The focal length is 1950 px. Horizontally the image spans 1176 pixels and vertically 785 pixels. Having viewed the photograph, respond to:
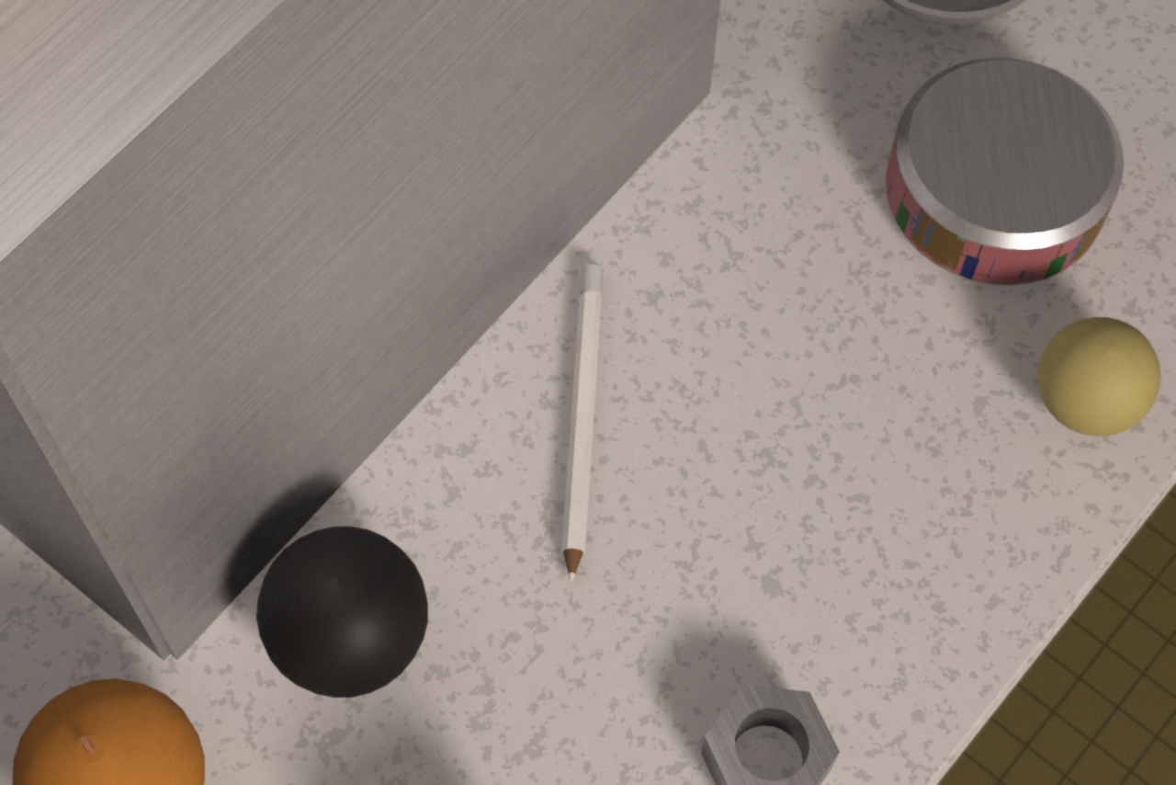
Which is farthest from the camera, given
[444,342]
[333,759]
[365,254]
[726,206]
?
[726,206]

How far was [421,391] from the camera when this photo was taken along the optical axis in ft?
2.333

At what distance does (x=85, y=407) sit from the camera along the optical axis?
0.514 m

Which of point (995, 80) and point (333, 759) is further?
point (995, 80)

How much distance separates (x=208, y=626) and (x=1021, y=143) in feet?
1.129

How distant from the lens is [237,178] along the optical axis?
1.665ft

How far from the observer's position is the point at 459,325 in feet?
2.309

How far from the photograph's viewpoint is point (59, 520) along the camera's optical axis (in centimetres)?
59.0

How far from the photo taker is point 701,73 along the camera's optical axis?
0.756 metres

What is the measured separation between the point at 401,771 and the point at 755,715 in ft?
0.395

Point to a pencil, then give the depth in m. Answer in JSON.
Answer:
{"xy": [582, 417], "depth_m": 0.706}

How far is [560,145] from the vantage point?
680mm

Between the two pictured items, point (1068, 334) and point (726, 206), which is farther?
point (726, 206)

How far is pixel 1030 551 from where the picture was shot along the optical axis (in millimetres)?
693

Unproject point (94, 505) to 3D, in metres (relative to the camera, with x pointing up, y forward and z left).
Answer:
(-0.032, 0.551, 0.139)

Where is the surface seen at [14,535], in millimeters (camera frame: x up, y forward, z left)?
(-51, 691, 203)

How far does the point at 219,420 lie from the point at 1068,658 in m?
0.908

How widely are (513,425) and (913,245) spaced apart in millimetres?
168
